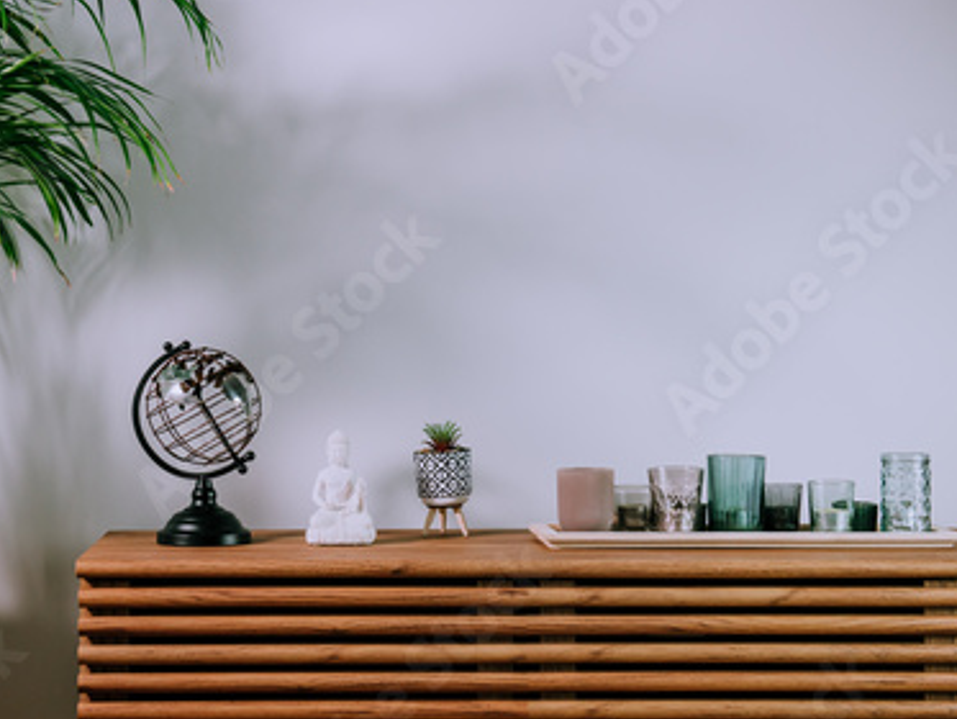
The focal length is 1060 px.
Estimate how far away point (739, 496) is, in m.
1.81
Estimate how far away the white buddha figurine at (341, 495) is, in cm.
181.4
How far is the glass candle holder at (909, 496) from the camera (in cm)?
180.9
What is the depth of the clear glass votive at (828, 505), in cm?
182.0
